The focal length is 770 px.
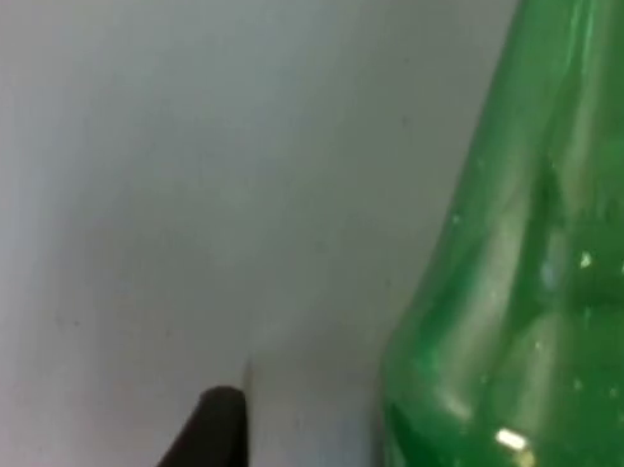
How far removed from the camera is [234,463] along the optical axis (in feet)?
0.306

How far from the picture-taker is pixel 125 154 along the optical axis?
0.118 meters

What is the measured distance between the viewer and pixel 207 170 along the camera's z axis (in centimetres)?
11.8

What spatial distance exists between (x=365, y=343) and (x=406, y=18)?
50 mm

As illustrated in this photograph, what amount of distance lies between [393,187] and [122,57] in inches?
1.78

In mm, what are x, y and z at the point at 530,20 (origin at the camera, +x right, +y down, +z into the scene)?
(31, -31, 114)

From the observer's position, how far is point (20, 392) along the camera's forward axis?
0.124 meters

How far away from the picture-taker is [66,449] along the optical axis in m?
0.126

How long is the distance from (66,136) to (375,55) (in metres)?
0.048

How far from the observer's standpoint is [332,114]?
0.116 m

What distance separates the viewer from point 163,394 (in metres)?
0.124

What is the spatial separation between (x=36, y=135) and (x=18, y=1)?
0.020 meters

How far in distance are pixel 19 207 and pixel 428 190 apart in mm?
63

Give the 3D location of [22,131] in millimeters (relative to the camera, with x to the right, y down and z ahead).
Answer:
(-44, -16, 117)

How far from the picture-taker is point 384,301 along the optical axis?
0.398 ft

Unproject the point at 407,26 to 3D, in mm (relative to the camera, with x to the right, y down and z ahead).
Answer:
(14, -30, 114)

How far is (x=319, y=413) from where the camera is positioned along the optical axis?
0.408ft
